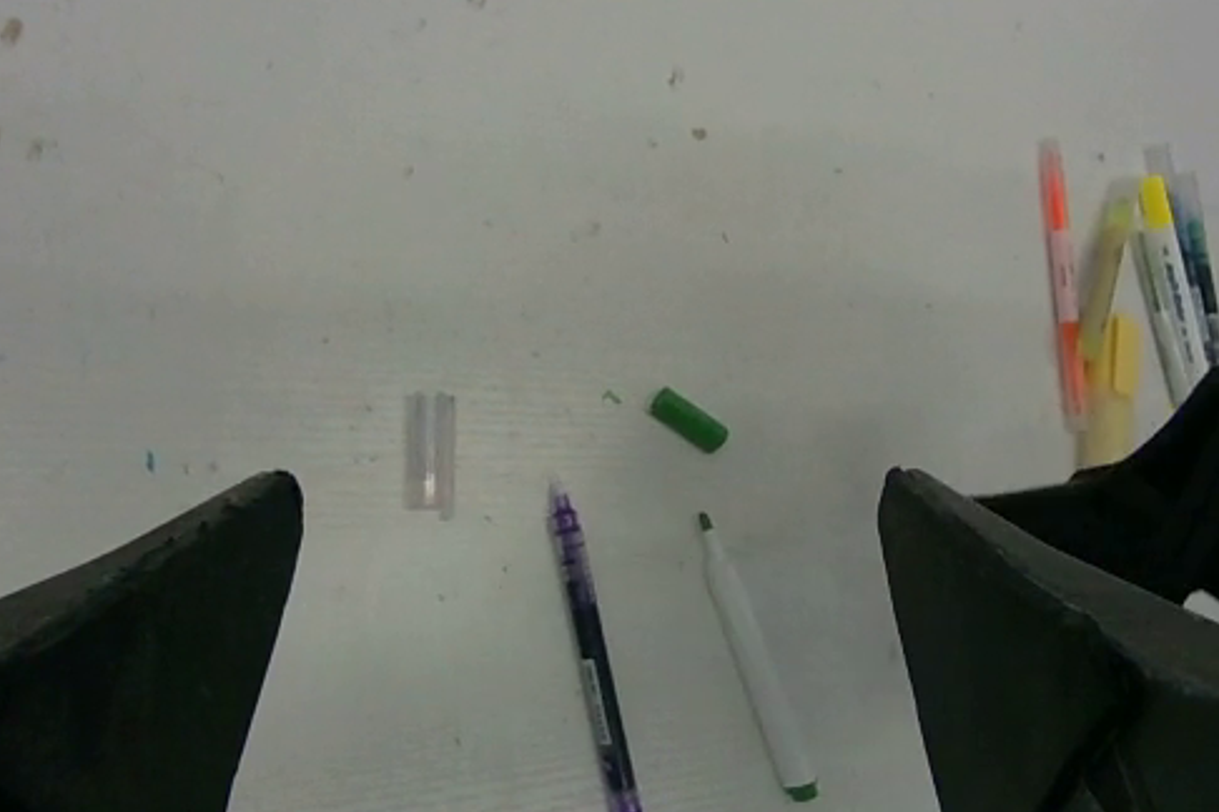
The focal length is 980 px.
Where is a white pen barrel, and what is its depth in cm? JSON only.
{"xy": [778, 725], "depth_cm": 36.8}
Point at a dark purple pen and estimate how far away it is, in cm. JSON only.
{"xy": [600, 692], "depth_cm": 34.0}
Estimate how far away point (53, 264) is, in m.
0.309
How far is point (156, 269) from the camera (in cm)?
32.1
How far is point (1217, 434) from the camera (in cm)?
21.7
